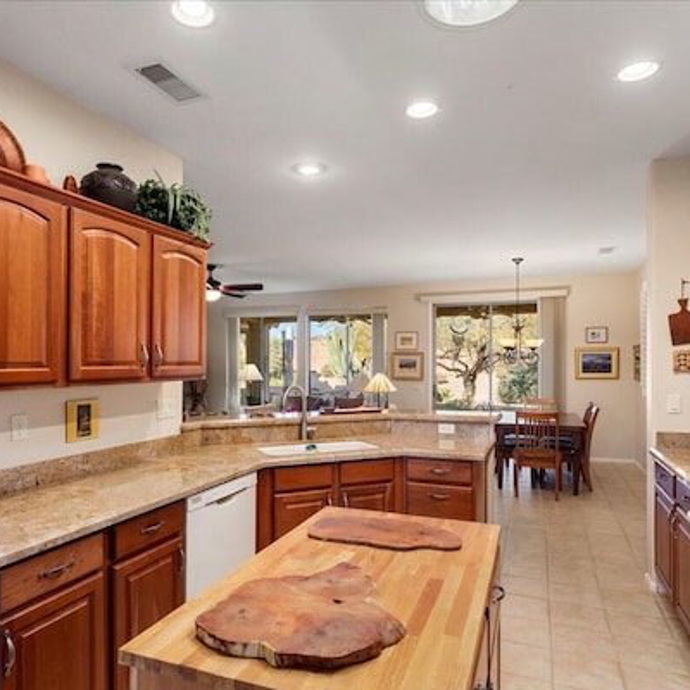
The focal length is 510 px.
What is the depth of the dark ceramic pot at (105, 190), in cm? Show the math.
Opposite edges: (80, 179), (137, 198)
Physical span ≈ 27.7 cm
Span in the image = √((137 - 80)² + (198 - 179)²) = 60 px
Depth = focal length × physical span / span in the image = 510 × 27.7 / 60 = 235.4 cm
